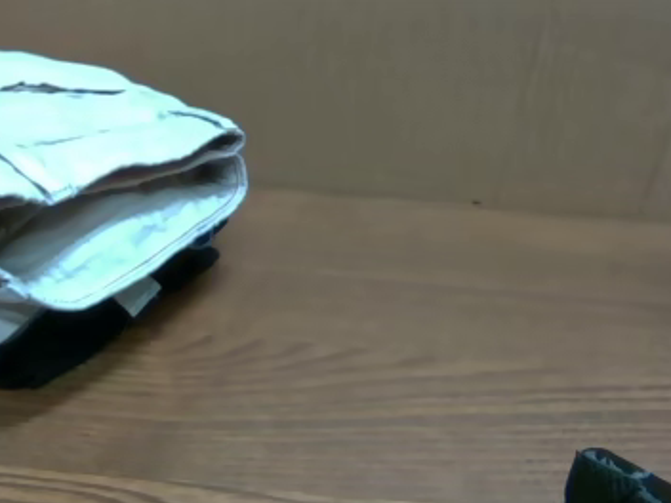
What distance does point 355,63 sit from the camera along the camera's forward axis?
578mm

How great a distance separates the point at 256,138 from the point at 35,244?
33.5 centimetres

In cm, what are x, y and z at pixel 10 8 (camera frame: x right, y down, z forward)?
(-30.7, -23.0, 55.4)

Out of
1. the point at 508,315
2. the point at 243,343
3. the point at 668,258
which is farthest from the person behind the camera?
the point at 668,258

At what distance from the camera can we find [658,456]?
1.176ft

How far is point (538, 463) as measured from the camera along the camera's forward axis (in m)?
0.340

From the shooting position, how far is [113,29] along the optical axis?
0.563 m

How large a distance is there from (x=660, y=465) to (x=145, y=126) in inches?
13.84

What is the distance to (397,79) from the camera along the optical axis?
0.585 metres

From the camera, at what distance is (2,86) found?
0.355 metres

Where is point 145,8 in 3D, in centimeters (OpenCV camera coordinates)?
(-17.5, -22.4, 55.4)

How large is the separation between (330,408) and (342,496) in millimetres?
61

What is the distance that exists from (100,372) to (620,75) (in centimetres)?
51.4

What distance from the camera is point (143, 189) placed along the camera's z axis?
1.180ft

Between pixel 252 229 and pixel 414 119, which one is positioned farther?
pixel 414 119

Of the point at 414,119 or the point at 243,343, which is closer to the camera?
the point at 243,343

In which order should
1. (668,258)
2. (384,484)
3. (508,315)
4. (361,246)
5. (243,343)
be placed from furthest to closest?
1. (668,258)
2. (361,246)
3. (508,315)
4. (243,343)
5. (384,484)

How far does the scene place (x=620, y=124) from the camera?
609mm

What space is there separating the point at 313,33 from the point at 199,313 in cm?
29.1

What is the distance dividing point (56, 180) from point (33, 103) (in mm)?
87

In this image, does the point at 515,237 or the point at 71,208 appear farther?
the point at 515,237

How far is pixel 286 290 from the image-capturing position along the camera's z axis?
0.463 m

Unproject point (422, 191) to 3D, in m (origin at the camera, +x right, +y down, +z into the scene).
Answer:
(0.085, -0.061, 0.638)
